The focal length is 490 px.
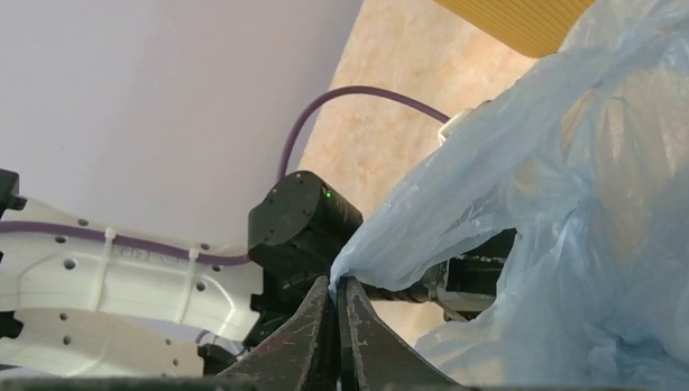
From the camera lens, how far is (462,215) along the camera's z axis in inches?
7.22

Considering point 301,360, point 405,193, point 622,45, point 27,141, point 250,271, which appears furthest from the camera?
point 27,141

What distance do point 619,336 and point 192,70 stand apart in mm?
696

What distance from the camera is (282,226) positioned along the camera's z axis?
30.7 centimetres

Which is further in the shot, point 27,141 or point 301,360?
point 27,141

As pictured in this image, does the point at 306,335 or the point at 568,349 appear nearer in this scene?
the point at 306,335

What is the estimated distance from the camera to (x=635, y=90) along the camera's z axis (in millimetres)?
217

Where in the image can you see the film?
[594,170]

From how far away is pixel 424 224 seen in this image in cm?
17.0

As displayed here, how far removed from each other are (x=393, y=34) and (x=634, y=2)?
1.606 feet

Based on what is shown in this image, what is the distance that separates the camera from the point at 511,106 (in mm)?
193

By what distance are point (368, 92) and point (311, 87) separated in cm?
21.0

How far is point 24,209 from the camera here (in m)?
0.32

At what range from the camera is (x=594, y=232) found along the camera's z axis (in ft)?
0.75

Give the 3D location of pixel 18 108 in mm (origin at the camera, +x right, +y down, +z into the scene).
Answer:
(-444, -118, 667)

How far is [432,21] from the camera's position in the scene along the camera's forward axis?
0.61 m

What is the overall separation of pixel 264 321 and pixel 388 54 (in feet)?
1.47

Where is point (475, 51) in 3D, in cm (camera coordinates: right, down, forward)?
(13.8, -15.2, 51.7)
